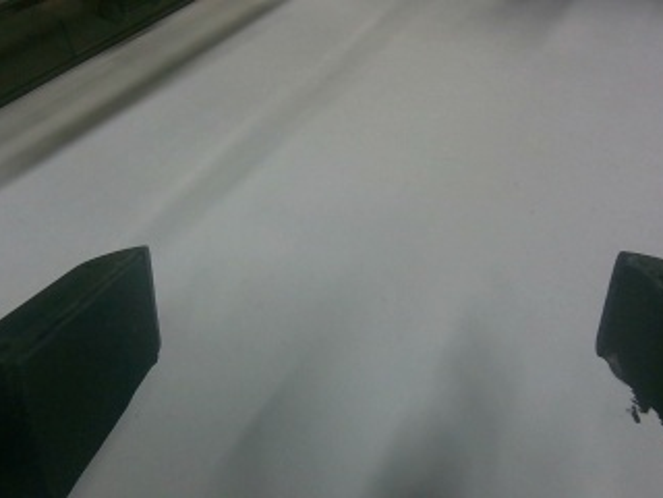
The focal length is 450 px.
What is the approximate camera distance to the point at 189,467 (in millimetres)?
115

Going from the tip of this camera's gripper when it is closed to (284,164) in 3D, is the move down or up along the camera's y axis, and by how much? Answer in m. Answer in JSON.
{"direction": "up", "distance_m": 0.041}

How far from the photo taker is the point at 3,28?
180 millimetres

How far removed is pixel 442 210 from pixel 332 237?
0.046 metres

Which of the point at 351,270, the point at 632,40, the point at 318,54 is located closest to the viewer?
the point at 351,270

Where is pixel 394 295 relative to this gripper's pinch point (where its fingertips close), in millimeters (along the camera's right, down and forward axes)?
(10, 9, 39)

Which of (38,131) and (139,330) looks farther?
(38,131)

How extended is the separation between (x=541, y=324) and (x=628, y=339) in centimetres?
7.3

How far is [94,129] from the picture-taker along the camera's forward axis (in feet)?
0.621

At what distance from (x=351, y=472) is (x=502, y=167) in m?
0.141

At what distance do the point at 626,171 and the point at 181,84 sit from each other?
21.1 cm

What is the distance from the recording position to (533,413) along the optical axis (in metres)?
0.131

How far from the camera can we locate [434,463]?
0.397ft

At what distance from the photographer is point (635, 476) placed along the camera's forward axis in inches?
4.85

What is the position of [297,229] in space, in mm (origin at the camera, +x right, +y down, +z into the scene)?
(-13, -7, 165)

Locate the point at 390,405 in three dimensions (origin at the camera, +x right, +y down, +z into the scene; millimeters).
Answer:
(17, 45, 129)

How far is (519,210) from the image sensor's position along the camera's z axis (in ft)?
0.592

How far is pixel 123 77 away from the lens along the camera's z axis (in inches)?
8.37

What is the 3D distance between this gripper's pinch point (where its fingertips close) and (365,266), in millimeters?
46

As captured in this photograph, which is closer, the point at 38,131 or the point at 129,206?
the point at 129,206

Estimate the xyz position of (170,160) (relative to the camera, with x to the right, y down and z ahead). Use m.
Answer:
(-0.065, -0.036, 0.182)

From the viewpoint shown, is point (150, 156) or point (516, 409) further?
point (150, 156)

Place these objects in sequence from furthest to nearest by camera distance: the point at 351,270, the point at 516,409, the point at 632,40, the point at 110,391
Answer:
the point at 632,40
the point at 351,270
the point at 516,409
the point at 110,391

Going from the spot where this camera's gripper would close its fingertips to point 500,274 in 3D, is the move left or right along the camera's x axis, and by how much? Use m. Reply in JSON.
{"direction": "right", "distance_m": 0.049}

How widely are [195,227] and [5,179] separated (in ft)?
0.252

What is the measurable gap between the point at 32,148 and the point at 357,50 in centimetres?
16.3

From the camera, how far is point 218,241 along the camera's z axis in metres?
0.159
